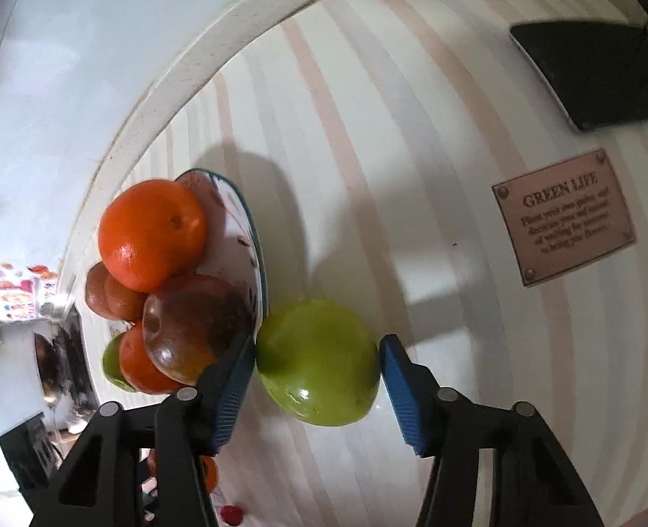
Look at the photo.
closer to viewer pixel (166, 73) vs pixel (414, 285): pixel (414, 285)
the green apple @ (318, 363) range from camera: 10.0 cm
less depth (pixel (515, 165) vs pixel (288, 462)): pixel (515, 165)
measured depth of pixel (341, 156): 14.7 cm
